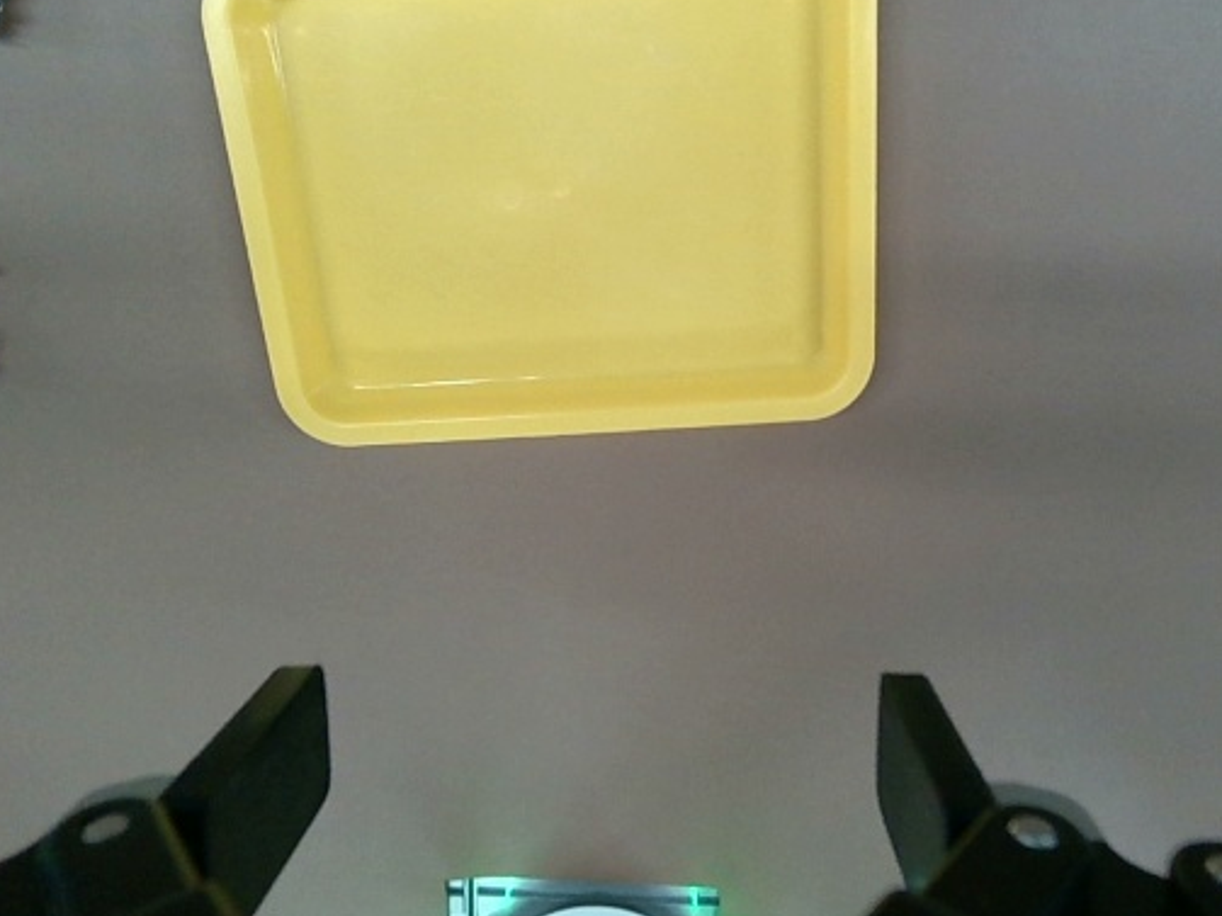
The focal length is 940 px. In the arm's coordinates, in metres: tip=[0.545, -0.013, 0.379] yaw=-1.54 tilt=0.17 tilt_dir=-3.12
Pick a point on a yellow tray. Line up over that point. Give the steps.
Yellow tray: at (555, 166)
Going straight down, the gripper lands at: (651, 266)
Gap right in the image ≈ -0.052 m
Gap up in the image ≈ 0.056 m
Image right, in the arm's axes = (cos(yaw), sin(yaw)) = (cos(-1.54), sin(-1.54)) = (0.031, -1.000)
Image up, in the arm's axes = (-sin(yaw), cos(yaw)) = (1.000, 0.031)
Move = gap right · image right + gap up · image up = -0.052 · (0.031, -1.000) + 0.056 · (1.000, 0.031) = (0.054, 0.054) m
Goal = tip + move = (0.545, -0.013) + (0.054, 0.054) = (0.599, 0.041) m
Length of the move = √(0.054² + 0.054²) = 0.076 m
Lined up already (within 0.02 m)? 0.076 ≥ 0.02, so no
